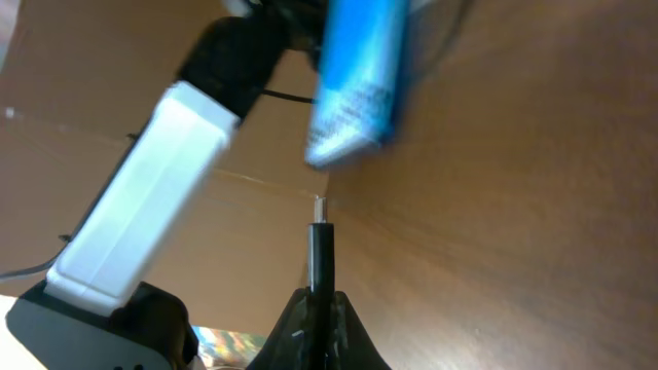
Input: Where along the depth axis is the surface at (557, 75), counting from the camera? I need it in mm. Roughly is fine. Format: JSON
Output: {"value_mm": 313}
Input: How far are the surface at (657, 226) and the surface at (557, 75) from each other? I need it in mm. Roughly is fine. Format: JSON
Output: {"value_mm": 163}
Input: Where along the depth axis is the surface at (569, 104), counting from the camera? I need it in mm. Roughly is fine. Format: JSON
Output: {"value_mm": 294}
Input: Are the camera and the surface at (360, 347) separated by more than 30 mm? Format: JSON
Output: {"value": true}
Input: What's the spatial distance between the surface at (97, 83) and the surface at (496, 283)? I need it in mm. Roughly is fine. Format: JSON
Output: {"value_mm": 846}
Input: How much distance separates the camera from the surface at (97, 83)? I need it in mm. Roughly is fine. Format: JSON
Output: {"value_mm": 729}
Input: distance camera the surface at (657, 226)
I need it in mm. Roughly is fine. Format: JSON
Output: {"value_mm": 214}
